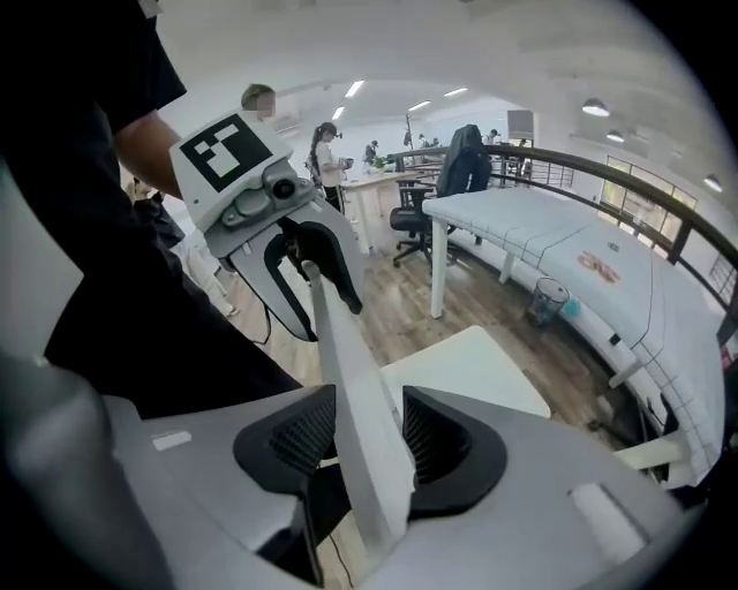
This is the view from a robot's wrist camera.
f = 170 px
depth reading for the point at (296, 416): 62 mm.
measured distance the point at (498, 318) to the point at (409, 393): 1251 mm.
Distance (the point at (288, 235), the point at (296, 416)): 149 mm.
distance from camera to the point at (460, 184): 1005 mm.
